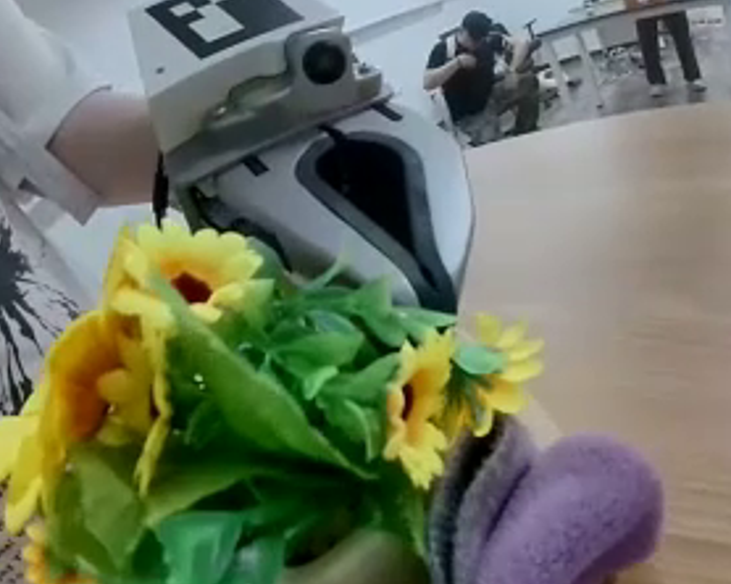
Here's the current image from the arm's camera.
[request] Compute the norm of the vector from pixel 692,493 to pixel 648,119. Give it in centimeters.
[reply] roughly 44.2 centimeters
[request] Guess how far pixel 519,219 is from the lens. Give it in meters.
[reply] roughly 0.341 meters
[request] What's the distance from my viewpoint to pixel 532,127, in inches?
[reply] roughly 118.9 inches
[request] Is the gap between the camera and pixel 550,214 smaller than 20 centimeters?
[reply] no
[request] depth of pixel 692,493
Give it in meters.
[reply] roughly 0.098 meters
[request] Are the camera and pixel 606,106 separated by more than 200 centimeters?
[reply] yes
